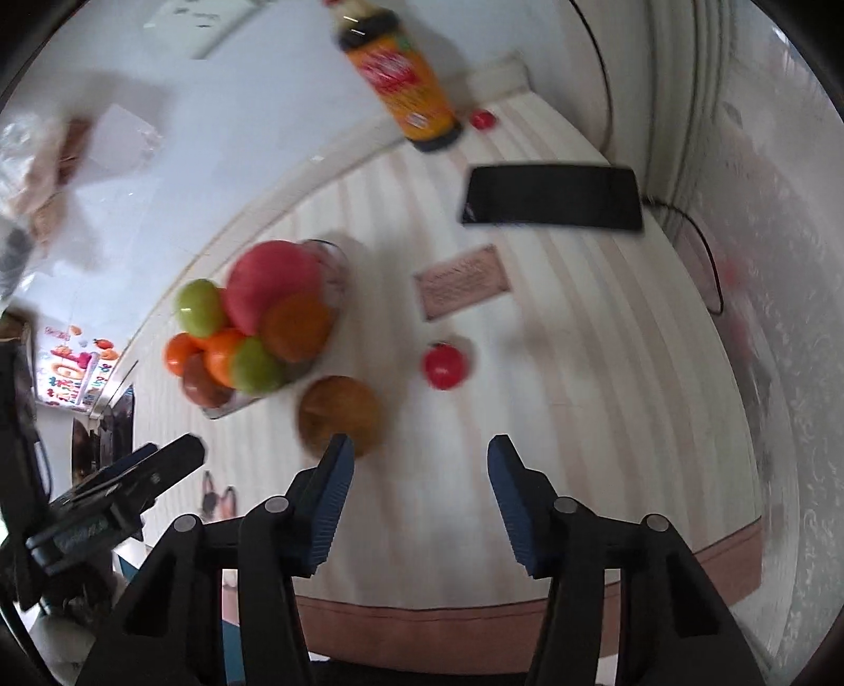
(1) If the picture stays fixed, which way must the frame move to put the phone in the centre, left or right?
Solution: Right.
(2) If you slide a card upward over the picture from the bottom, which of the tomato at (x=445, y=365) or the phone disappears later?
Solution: The phone.
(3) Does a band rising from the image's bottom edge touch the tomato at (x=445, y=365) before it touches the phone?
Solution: Yes.
